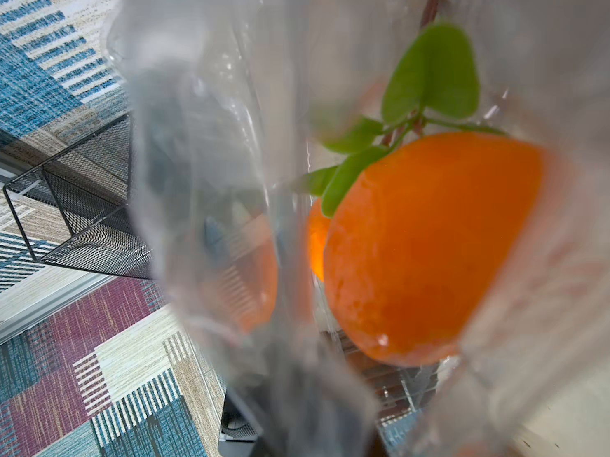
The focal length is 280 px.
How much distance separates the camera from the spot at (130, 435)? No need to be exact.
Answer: 706mm
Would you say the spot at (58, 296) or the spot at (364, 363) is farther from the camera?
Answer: the spot at (58, 296)
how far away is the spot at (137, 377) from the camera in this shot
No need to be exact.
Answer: 736mm
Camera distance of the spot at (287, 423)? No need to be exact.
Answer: 68mm
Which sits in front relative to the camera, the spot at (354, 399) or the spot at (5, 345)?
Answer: the spot at (354, 399)
